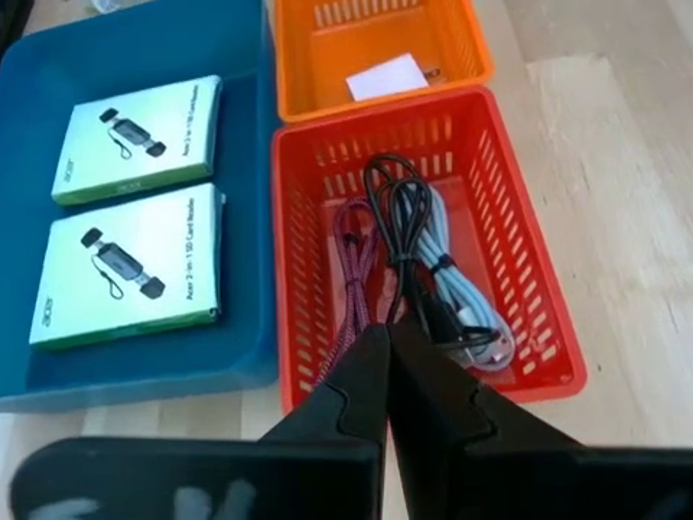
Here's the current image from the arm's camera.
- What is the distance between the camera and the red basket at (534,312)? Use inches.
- I'd estimate 7.8 inches.
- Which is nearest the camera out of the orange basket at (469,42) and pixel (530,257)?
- Closer: pixel (530,257)
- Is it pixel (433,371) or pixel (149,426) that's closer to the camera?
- Pixel (433,371), by the look of it.
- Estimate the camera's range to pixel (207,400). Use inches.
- 9.5 inches.
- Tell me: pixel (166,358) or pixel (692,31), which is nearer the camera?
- Looks like pixel (166,358).
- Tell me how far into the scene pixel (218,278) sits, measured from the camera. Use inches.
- It's roughly 10.2 inches from the lens.
